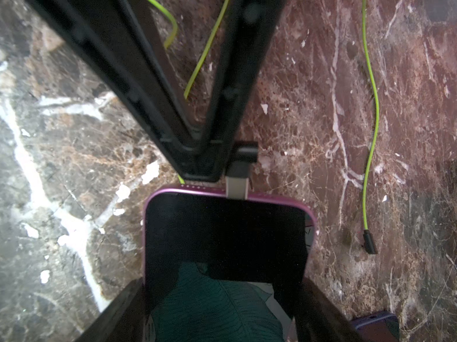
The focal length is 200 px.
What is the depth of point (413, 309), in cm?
22.1
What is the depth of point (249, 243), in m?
0.080
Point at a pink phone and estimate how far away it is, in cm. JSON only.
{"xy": [228, 249], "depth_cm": 8.1}
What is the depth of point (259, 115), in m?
0.154
